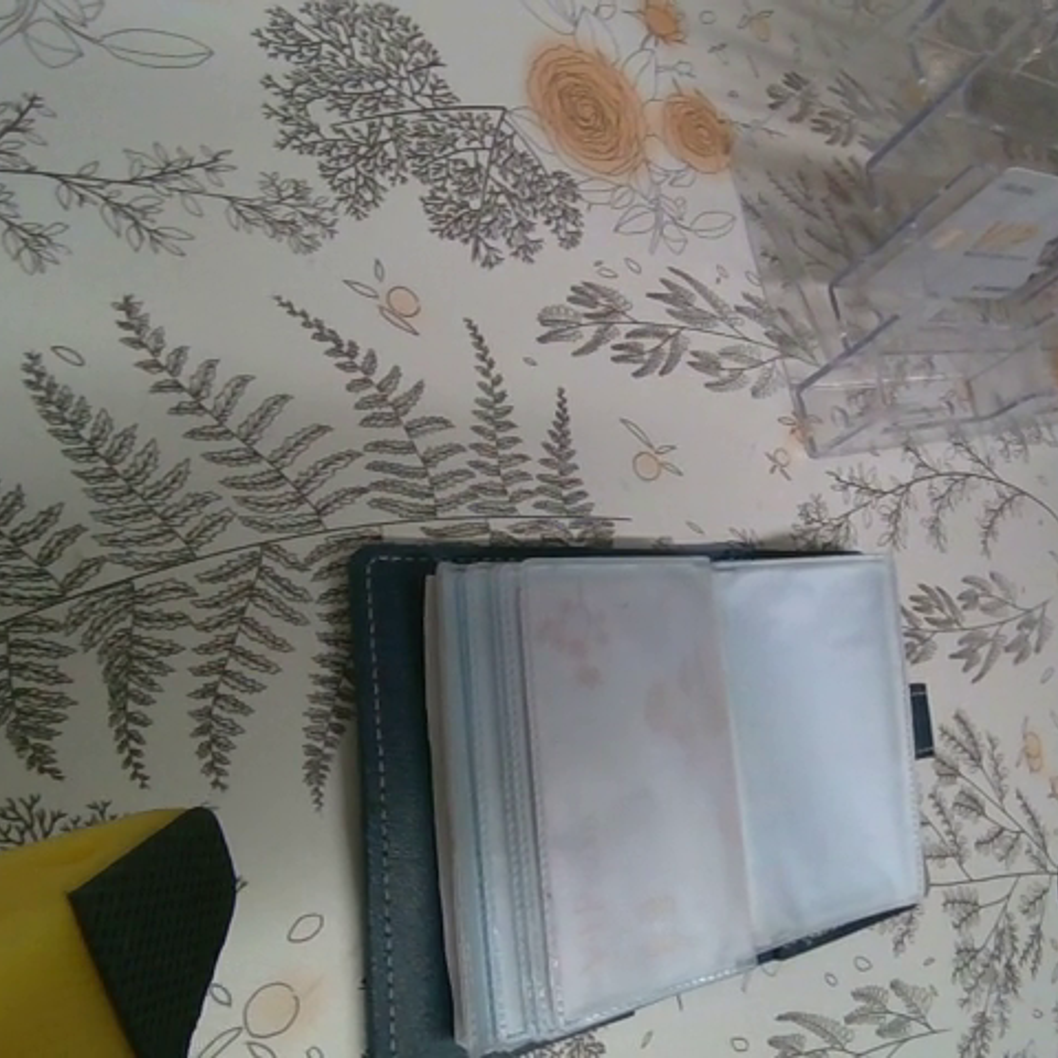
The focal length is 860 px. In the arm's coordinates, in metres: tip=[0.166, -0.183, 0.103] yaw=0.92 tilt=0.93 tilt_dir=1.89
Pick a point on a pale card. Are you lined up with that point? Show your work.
Pale card: at (1028, 232)
Where the gripper would land if lowered vertically: (362, 818)
Error right in the image ≈ 0.166 m
Error up in the image ≈ 0.159 m
Image right, in the arm's axes = (cos(yaw), sin(yaw)) = (cos(0.92), sin(0.92)) = (0.606, 0.796)
Image up, in the arm's axes = (-sin(yaw), cos(yaw)) = (-0.796, 0.606)
Move = error right × image right + error up × image up = 0.166 × (0.606, 0.796) + 0.159 × (-0.796, 0.606) = (-0.026, 0.228) m
Target = tip + move = (0.166, -0.183) + (-0.026, 0.228) = (0.140, 0.045) m
Length of the move = √((-0.026)² + 0.228²) = 0.229 m
Lined up (within 0.02 m)? 0.229 ≥ 0.02, so no
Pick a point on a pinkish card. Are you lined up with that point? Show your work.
Pinkish card: at (620, 772)
Where the gripper would land if lowered vertically: (362, 818)
Error right in the image ≈ 0.053 m
Error up in the image ≈ 0.008 m
Image right, in the arm's axes = (cos(yaw), sin(yaw)) = (cos(0.92), sin(0.92)) = (0.606, 0.796)
Image up, in the arm's axes = (-sin(yaw), cos(yaw)) = (-0.796, 0.606)
Move = error right × image right + error up × image up = 0.053 × (0.606, 0.796) + 0.008 × (-0.796, 0.606) = (0.026, 0.047) m
Target = tip + move = (0.166, -0.183) + (0.026, 0.047) = (0.192, -0.136) m
Length of the move = √(0.026² + 0.047²) = 0.054 m
Lined up (within 0.02 m)? 0.054 ≥ 0.02, so no
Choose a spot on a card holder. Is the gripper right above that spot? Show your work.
Card holder: at (389, 816)
Where the gripper would land if lowered vertically: (362, 818)
Error right in the image ≈ 0.005 m
Error up in the image ≈ 0.000 m
Image right, in the arm's axes = (cos(yaw), sin(yaw)) = (cos(0.92), sin(0.92)) = (0.606, 0.796)
Image up, in the arm's axes = (-sin(yaw), cos(yaw)) = (-0.796, 0.606)
Move = error right × image right + error up × image up = 0.005 × (0.606, 0.796) + 0.000 × (-0.796, 0.606) = (0.003, 0.004) m
Target = tip + move = (0.166, -0.183) + (0.003, 0.004) = (0.169, -0.179) m
Length of the move = √(0.003² + 0.004²) = 0.005 m
Lined up (within 0.02 m)? 0.005 < 0.02, so yes
